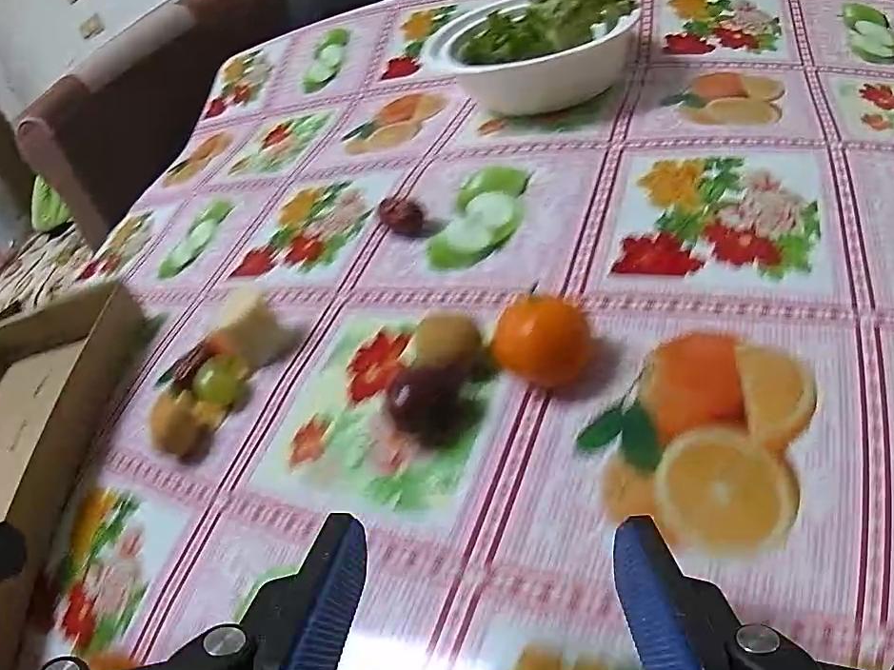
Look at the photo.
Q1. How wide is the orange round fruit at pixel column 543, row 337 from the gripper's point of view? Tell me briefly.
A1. That'd be about 3.5 cm.

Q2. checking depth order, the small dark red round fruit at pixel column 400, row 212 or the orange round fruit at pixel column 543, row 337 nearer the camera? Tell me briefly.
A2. the orange round fruit

